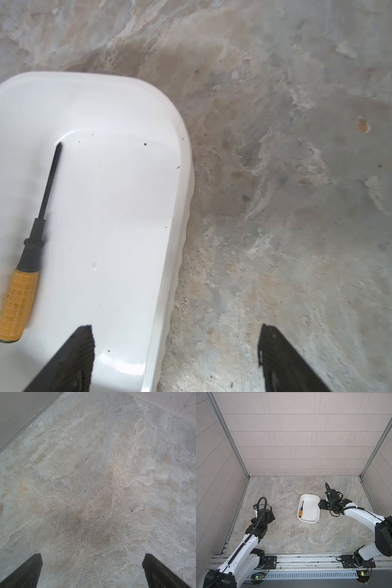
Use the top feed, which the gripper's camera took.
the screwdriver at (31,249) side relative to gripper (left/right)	Left
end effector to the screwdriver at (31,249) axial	111 mm
